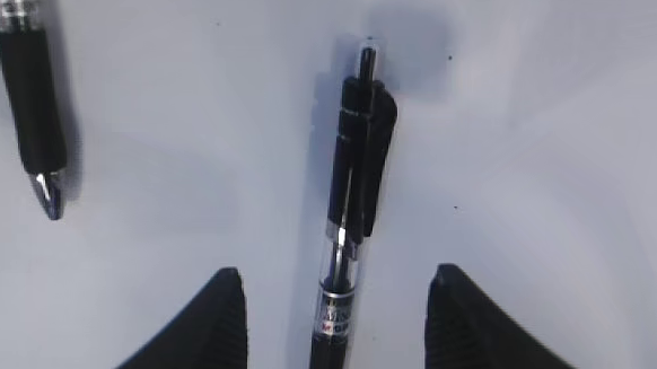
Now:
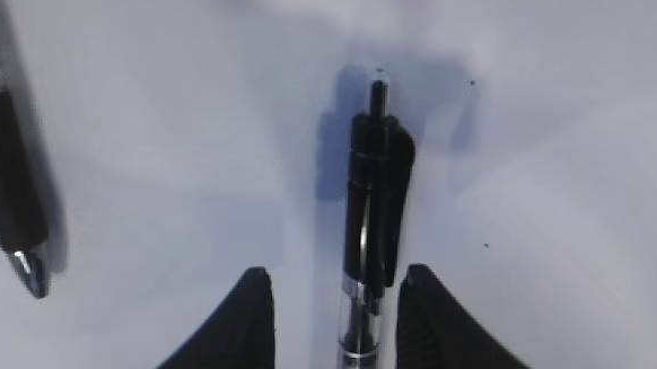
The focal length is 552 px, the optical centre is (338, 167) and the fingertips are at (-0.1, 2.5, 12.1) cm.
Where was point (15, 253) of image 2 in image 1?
[37, 177]
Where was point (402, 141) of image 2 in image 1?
[386, 104]
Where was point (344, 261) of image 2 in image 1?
[329, 208]
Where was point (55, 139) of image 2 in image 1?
[80, 78]
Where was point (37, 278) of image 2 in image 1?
[55, 205]
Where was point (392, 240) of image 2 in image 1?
[372, 194]
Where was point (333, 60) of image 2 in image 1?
[330, 22]
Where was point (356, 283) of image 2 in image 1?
[338, 229]
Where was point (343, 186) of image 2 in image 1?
[332, 140]
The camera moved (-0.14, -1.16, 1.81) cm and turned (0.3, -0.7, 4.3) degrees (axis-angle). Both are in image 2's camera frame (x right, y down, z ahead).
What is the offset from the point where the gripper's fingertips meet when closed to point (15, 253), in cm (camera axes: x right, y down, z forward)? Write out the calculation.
Match in image 1: (37, 177)
Lens distortion: small
With the camera's turn undone = (37, 177) rotated by (-0.3, 0.7, -4.3) degrees = (47, 202)
Parallax in y = 202 - 253 = -51 px
Pixels from centre = 202 - 167 = 35 px
Depth = (focal length × move down - pixels from centre × move ahead) / parallax = (552 × (-1.16) - 35 × 1.81) / (-51) = (-640.32 - 63.35) / (-51) = -703.67 / (-51) = 13.8 cm
Right of the camera = (x - centre x) × depth / focal length = (15 - 338) × 13.8 / 552 = -8.1 cm
Down from the camera = (y - centre y) × depth / focal length = (253 - 167) × 13.8 / 552 = 2.1 cm
From the fingertips = (right, down, depth) - fingertips = (-8.1, 2.1, 13.8) - (-0.1, 2.5, 12.1) = (-8.0, -0.4, 1.7) cm
Between the fingers? no
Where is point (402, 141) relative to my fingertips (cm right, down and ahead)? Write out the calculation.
Match in image 1: (386, 104)
Lens distortion: small
With the camera's turn undone = (386, 104) rotated by (-0.3, 0.7, -4.3) degrees = (388, 103)
Parallax in y = 103 - 141 = -38 px
Pixels from centre = 103 - 167 = -64 px
Depth = (focal length × move down - pixels from centre × move ahead) / parallax = (552 × (-1.16) - (-64) × 1.81) / (-38) = (-640.32 - (-115.84)) / (-38) = -524.48 / (-38) = 13.8 cm
Right of the camera = (x - centre x) × depth / focal length = (402 - 338) × 13.8 / 552 = 1.6 cm
Down from the camera = (y - centre y) × depth / focal length = (141 - 167) × 13.8 / 552 = -0.7 cm
From the fingertips = (right, down, depth) - fingertips = (1.6, -0.7, 13.8) - (-0.1, 2.5, 12.1) = (1.7, -3.2, 1.7) cm
Between the fingers? no
